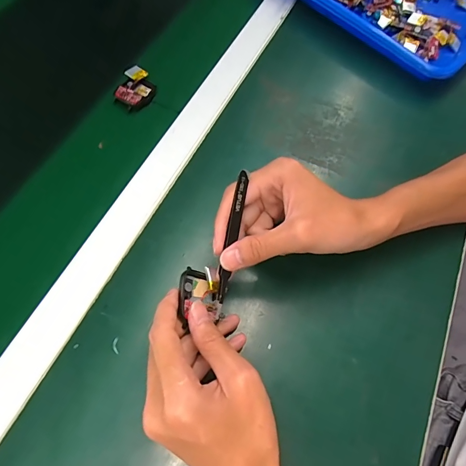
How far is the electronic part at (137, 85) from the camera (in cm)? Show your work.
Opposite edges: (147, 71), (125, 105)
True span parallel to the image plane ≈ 4.7 cm
Span in pixels = √((147 - 125)² + (105 - 71)²) = 40 px
Focal length ≈ 350 px
Distance from the camera = focal length · true span / span in pixels = 350 · 4.7 / 40 = 41.1 cm
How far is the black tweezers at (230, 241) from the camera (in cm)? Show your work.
Opposite edges: (244, 170), (218, 302)
True span parallel to the image plane ≈ 10.7 cm
Span in pixels = √((244 - 218)² + (302 - 170)²) = 135 px
Distance from the camera = focal length · true span / span in pixels = 350 · 10.7 / 135 = 27.7 cm
